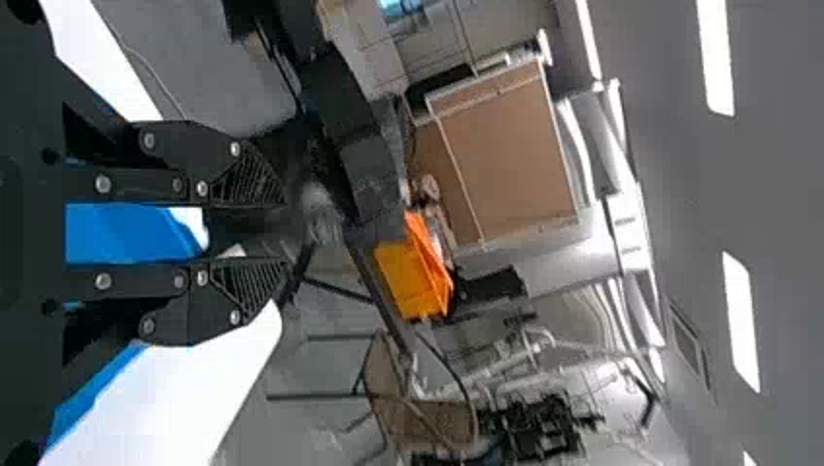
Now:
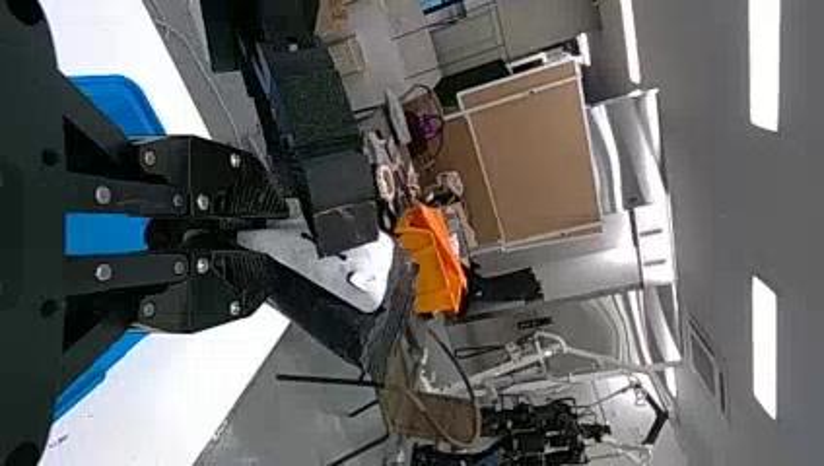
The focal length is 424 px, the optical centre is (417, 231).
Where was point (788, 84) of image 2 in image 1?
[738, 69]
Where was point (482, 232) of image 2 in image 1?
[462, 233]
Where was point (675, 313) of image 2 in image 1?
[655, 298]
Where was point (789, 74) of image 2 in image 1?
[739, 60]
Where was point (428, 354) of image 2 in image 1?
[418, 359]
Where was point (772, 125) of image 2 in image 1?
[728, 110]
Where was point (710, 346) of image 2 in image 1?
[690, 326]
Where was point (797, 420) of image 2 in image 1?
[777, 389]
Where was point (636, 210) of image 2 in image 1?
[608, 200]
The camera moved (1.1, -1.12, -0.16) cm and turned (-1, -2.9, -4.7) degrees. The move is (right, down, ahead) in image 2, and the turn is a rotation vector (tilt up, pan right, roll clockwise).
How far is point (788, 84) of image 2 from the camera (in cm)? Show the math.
In image 1: (738, 69)
Lens distortion: small
Without the rotation = (738, 69) rotated by (1, 2.9, 4.7) degrees = (789, 83)
Shift in x = 789 - 788 = 1 px, too small to triangulate
Depth ~ 259.8 cm
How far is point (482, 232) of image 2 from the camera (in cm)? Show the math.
In image 1: (462, 233)
Lens distortion: small
Without the rotation = (462, 233) rotated by (1, 2.9, 4.7) degrees = (484, 230)
Shift in x = 484 - 482 = 2 px, too small to triangulate
Depth ~ 393.9 cm
